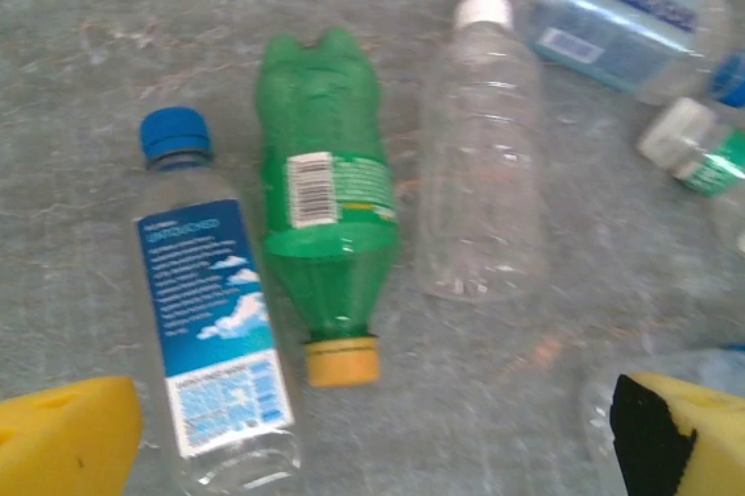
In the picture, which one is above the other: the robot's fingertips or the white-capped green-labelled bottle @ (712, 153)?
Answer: the white-capped green-labelled bottle @ (712, 153)
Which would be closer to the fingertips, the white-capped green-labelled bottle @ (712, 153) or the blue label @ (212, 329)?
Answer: blue label
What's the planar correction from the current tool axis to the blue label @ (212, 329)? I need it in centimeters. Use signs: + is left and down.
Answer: [5.8, 5.1]
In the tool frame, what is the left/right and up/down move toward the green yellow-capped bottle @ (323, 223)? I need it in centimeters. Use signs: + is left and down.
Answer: [1.8, 2.3]
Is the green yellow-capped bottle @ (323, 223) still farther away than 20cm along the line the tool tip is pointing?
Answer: no
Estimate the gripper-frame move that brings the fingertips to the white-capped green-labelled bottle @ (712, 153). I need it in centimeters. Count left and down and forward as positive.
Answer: [-18.9, 2.4, 20.2]
